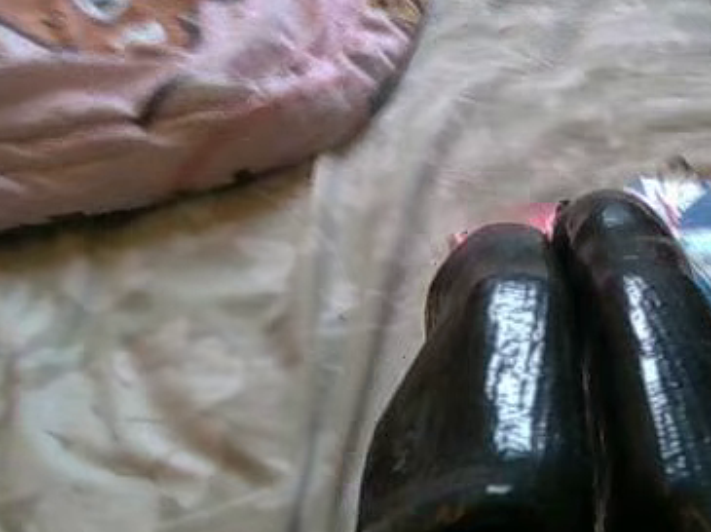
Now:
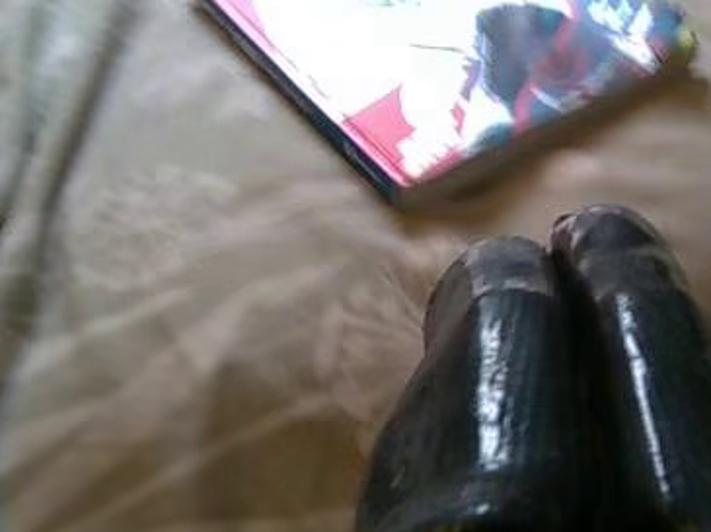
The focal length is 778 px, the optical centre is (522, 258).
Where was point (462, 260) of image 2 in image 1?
on the gripper
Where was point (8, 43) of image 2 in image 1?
[296, 295]
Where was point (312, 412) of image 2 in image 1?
out of view
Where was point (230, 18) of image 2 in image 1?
hidden
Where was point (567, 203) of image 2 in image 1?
out of view
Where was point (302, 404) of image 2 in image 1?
out of view
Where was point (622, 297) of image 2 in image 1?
on the gripper
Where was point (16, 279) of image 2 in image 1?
out of view
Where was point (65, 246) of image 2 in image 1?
out of view
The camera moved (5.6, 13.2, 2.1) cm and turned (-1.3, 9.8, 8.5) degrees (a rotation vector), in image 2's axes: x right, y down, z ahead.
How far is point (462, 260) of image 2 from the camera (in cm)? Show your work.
In image 1: it moves with the camera, so can't triangulate
Depth ≈ 9.0 cm
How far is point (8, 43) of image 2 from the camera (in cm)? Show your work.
In image 1: (296, 295)
Lens distortion: small
With the camera's turn undone = (296, 295) rotated by (1.3, -9.8, -8.5) degrees = (151, 325)
Disparity in y = 325 - 43 = 282 px
Pixels from centre = 325 - 258 = 67 px
Depth = (focal length * move down - pixels from centre * move ahead) / disparity = (778 * 13.2 - 67 * 2.1) / 282 = (10269.6 - 140.7) / 282 = 10128.9 / 282 = 35.9 cm
